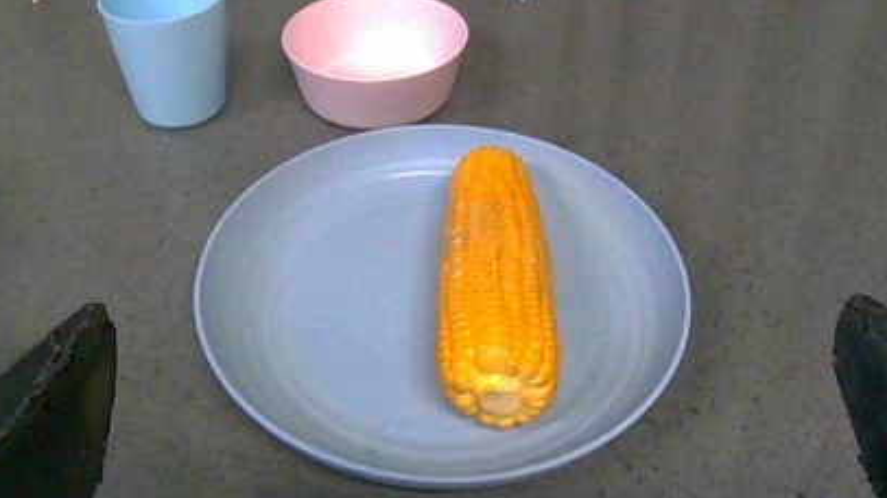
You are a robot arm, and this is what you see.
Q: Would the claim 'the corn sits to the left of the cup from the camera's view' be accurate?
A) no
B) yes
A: A
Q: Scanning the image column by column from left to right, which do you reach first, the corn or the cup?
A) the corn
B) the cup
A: B
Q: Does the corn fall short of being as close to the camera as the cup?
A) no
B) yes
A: A
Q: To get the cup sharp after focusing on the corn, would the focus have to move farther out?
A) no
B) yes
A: B
